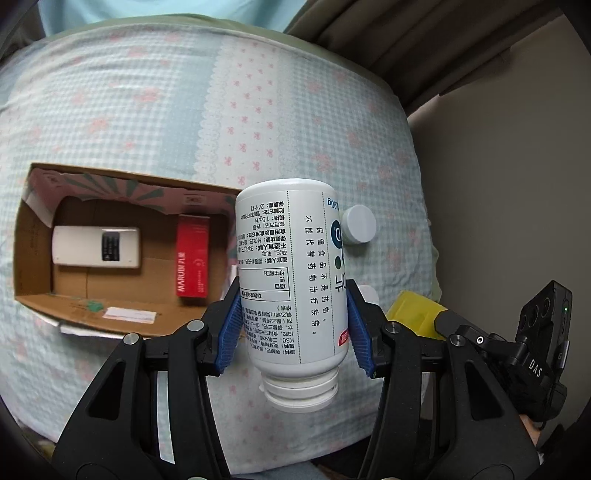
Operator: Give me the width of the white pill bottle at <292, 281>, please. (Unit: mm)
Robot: A grasp on the white pill bottle at <292, 281> requires a jaw opening of about 45 mm.
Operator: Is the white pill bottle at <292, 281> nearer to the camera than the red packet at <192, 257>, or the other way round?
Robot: Out of the red packet at <192, 257> and the white pill bottle at <292, 281>, closest to the camera is the white pill bottle.
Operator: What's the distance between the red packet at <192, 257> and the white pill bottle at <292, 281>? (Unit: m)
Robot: The straight-line distance between the red packet at <192, 257> and the white pill bottle at <292, 281> is 0.220 m.
